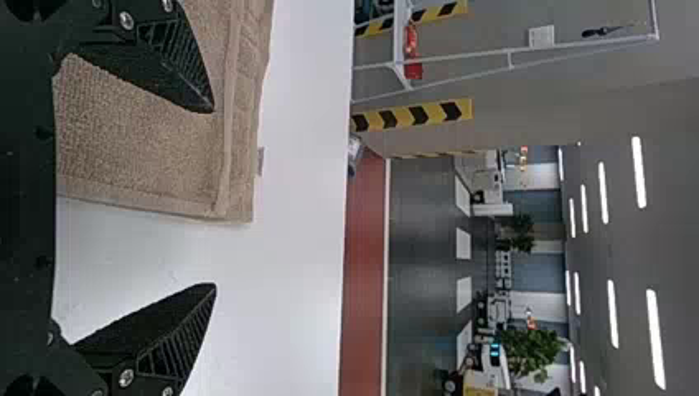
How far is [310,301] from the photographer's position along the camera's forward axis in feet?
1.25

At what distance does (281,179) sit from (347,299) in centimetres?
203.3

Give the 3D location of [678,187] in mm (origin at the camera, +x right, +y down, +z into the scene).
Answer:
(3690, -105, 4048)

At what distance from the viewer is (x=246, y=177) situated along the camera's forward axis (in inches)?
11.55

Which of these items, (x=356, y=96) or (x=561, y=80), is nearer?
(x=561, y=80)

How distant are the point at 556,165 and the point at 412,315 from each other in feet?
36.70

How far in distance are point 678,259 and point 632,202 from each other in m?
1.68

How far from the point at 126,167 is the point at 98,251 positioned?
49 mm

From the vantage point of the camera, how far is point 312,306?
1.256 feet

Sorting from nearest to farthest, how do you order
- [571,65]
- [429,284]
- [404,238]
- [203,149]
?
1. [203,149]
2. [571,65]
3. [404,238]
4. [429,284]

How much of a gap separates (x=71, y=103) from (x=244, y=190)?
0.13 meters

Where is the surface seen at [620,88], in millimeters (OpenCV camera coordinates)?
(1258, -512, 1678)

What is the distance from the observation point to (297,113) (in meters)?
0.37

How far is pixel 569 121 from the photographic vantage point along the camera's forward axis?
6.734ft

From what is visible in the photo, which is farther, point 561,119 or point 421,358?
point 421,358

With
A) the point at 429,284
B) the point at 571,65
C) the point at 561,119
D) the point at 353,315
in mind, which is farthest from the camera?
the point at 429,284

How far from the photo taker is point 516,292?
13193 millimetres

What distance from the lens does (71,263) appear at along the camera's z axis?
183mm

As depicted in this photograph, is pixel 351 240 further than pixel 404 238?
No

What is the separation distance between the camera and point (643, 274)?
5.19 meters

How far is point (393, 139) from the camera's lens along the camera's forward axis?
2.47 m

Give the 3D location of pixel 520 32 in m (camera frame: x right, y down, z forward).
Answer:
(0.893, -0.888, 1.920)

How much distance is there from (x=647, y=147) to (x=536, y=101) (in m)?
4.38
